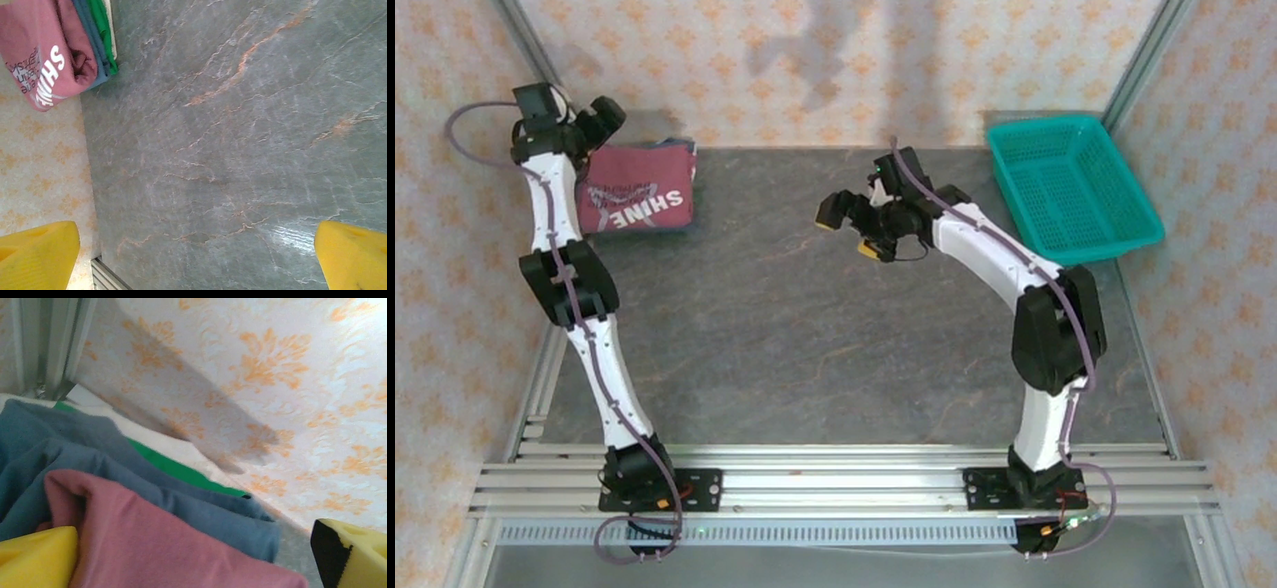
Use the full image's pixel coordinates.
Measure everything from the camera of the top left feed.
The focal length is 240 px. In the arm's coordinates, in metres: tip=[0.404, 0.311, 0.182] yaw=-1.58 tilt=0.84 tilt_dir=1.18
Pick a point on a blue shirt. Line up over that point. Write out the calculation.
Blue shirt: at (91, 36)
Going straight down, the gripper lands at: (328, 162)
Error right in the picture ~ -0.329 m
Error up in the picture ~ 0.152 m
Picture right, in the arm's axes = (cos(yaw), sin(yaw)) = (cos(-1.58), sin(-1.58)) = (-0.009, -1.000)
Picture up, in the arm's axes = (-sin(yaw), cos(yaw)) = (1.000, -0.009)
Move = error right * picture right + error up * picture up = -0.329 * (-0.009, -1.000) + 0.152 * (1.000, -0.009) = (0.155, 0.328) m
Goal = tip + move = (0.404, 0.311) + (0.155, 0.328) = (0.559, 0.639) m
Distance to move = sqrt(0.155**2 + 0.328**2) = 0.363 m
Lined up to begin with (within 0.02 m)? 0.363 >= 0.02, so no
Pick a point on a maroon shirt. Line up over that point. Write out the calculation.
Maroon shirt: at (43, 54)
Going straight down, the gripper lands at: (328, 162)
Error right in the picture ~ -0.375 m
Error up in the picture ~ 0.125 m
Picture right, in the arm's axes = (cos(yaw), sin(yaw)) = (cos(-1.58), sin(-1.58)) = (-0.009, -1.000)
Picture up, in the arm's axes = (-sin(yaw), cos(yaw)) = (1.000, -0.009)
Move = error right * picture right + error up * picture up = -0.375 * (-0.009, -1.000) + 0.125 * (1.000, -0.009) = (0.128, 0.374) m
Goal = tip + move = (0.404, 0.311) + (0.128, 0.374) = (0.532, 0.685) m
Distance to move = sqrt(0.128**2 + 0.374**2) = 0.395 m
Lined up to begin with (within 0.02 m)? 0.395 >= 0.02, so no
